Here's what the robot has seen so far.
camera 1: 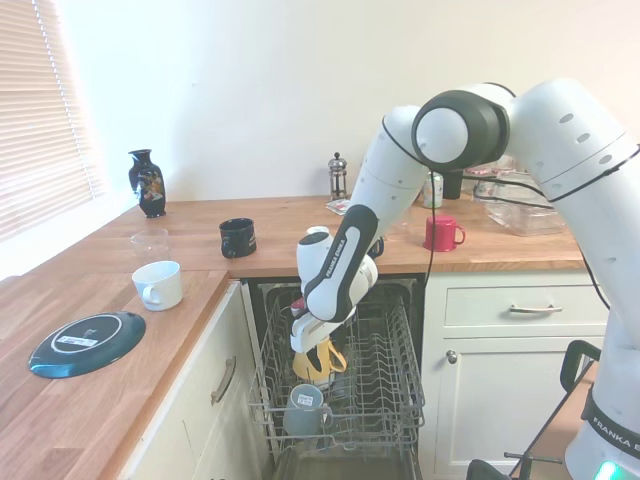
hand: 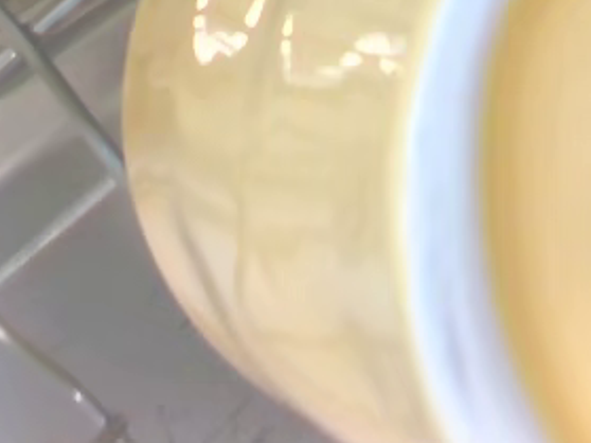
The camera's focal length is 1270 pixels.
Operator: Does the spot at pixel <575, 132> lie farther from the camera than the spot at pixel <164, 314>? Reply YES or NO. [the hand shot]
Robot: NO
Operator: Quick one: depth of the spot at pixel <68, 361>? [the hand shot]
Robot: 52.8 centimetres
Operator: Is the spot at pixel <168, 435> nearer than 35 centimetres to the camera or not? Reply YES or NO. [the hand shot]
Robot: NO
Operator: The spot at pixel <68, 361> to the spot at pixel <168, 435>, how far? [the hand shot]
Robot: 5.2 centimetres
